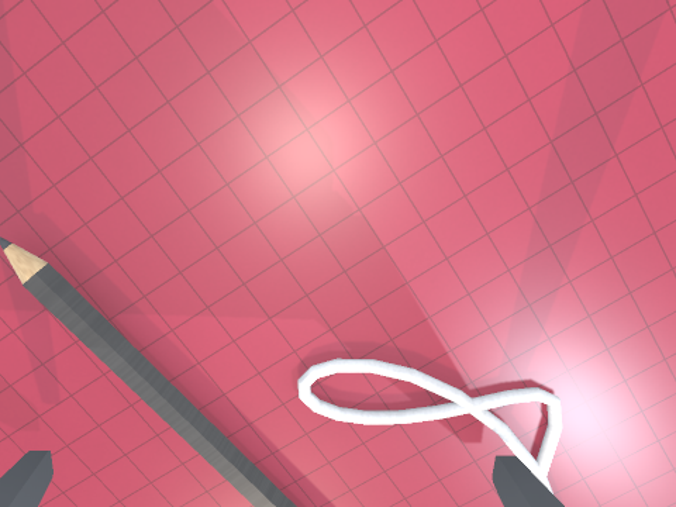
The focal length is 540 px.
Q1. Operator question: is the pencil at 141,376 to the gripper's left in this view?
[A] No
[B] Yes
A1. [B] Yes

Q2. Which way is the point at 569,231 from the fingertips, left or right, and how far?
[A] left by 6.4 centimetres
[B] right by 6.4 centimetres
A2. [B] right by 6.4 centimetres

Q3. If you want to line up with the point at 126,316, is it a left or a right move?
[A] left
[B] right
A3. [A] left

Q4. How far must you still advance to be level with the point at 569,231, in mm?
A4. 8 millimetres

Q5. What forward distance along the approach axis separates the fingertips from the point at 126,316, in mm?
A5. 9 millimetres

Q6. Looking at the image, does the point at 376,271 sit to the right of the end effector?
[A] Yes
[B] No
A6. [A] Yes

